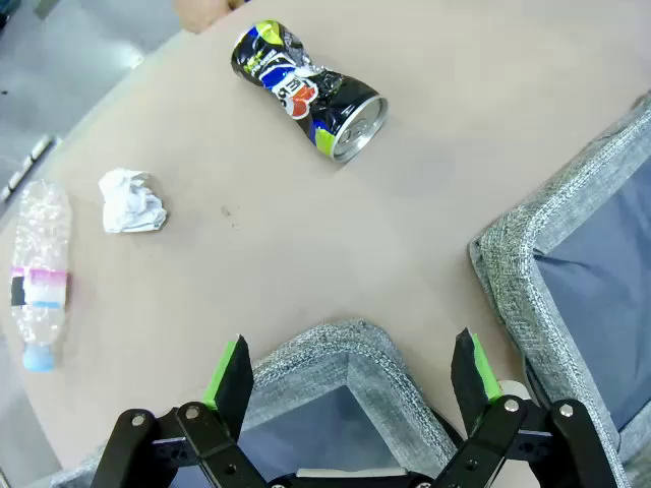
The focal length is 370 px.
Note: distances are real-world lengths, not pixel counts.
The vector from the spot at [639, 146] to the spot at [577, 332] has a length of 6.1 inches.
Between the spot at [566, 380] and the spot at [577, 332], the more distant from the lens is the spot at [577, 332].
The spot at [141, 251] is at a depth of 10.6 inches.
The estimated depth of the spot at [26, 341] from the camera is 9.6 inches.
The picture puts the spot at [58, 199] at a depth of 10.3 inches.
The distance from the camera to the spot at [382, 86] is 9.9 inches.
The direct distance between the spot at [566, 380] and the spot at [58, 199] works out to 15.2 inches.
